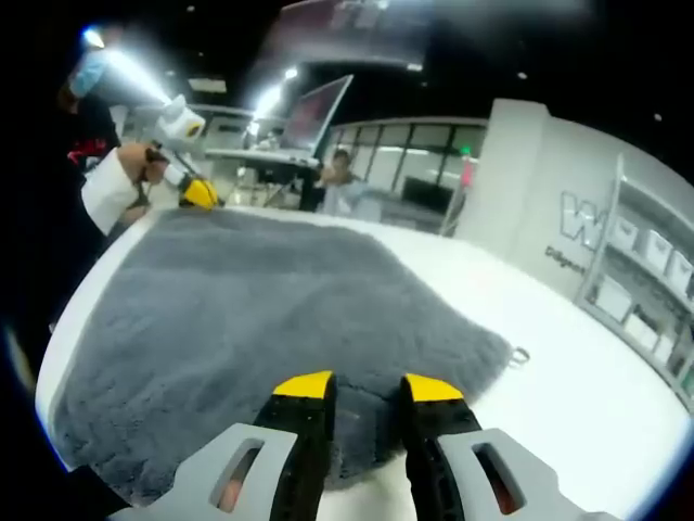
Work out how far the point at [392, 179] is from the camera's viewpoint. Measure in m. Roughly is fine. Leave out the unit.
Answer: 4.1
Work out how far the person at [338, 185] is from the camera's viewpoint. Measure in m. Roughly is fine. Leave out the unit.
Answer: 2.5
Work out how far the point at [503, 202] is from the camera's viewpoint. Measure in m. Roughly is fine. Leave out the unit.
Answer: 2.1
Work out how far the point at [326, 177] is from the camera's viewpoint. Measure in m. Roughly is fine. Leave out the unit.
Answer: 2.8
